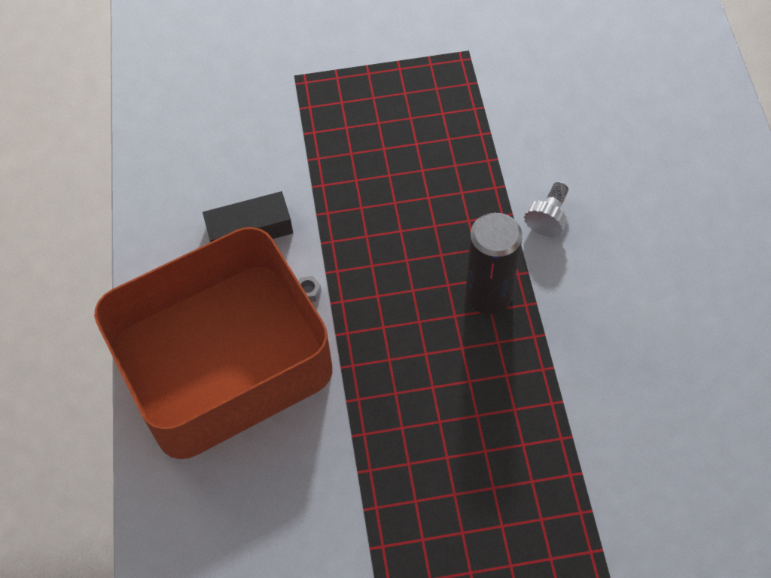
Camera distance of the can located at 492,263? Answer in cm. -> About 109.4 cm
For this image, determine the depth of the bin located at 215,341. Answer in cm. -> About 118.6 cm
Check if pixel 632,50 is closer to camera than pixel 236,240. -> No
